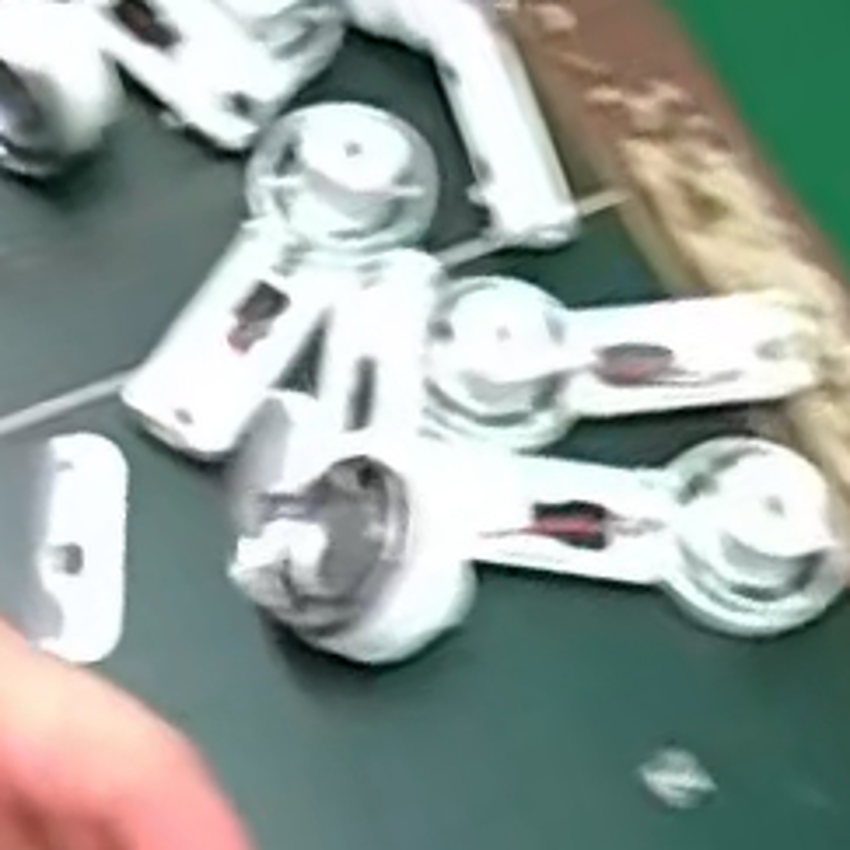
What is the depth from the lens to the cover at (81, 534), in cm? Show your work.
Edge pixels: (83, 431), (76, 665)
True size across the line of sight ≈ 5.2 cm
Apparent size = √((83 − 76)² + (665 − 431)²) = 234 px
Focal length ≈ 1960 px
Distance = focal length × true size ÷ apparent size = 1960 × 5.2 ÷ 234 = 43.6 cm
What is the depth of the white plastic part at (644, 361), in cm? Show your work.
Edge pixels: (427, 354), (816, 381)
True size across the line of sight ≈ 8.8 cm
Apparent size = √((816 − 427)² + (381 − 354)²) = 390 px
Distance = focal length × true size ÷ apparent size = 1960 × 8.8 ÷ 390 = 44.2 cm
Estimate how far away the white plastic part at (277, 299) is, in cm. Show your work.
Edge pixels: (386, 111), (190, 459)
True size across the line of sight ≈ 9.2 cm
Apparent size = √((386 − 190)² + (459 − 111)²) = 399 px
Distance = focal length × true size ÷ apparent size = 1960 × 9.2 ÷ 399 = 45.2 cm
